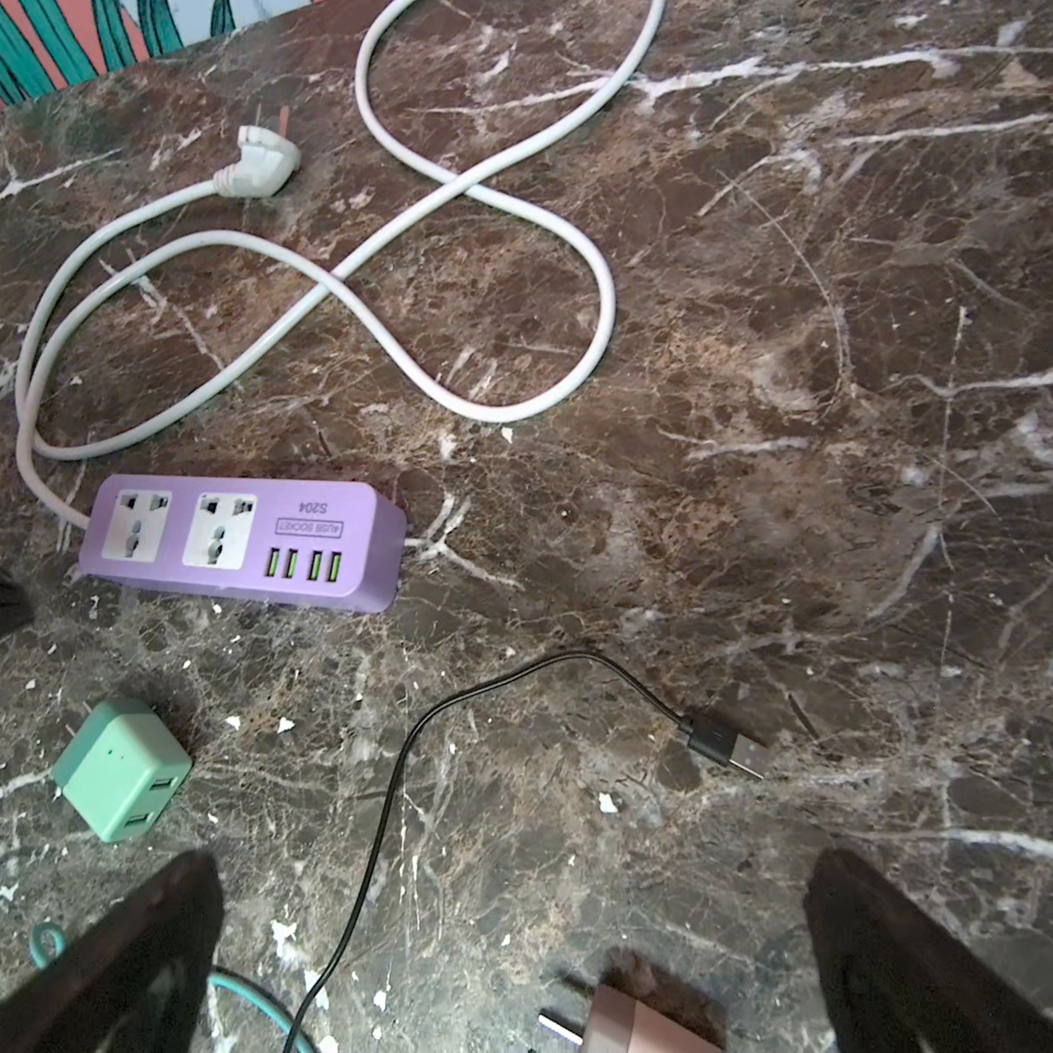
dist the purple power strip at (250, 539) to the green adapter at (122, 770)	4 in.
